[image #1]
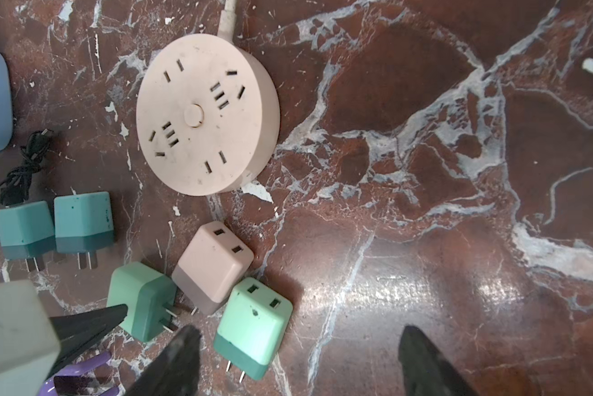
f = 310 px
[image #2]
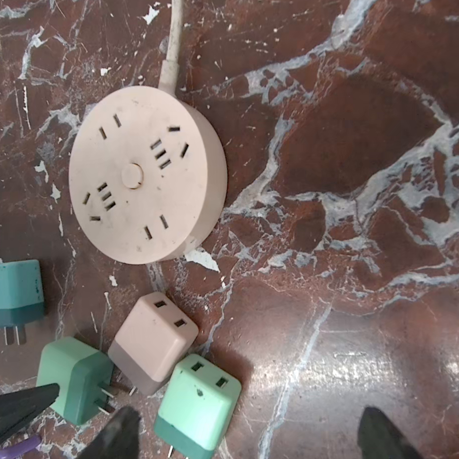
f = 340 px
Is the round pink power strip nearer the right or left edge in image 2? left
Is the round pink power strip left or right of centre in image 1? left
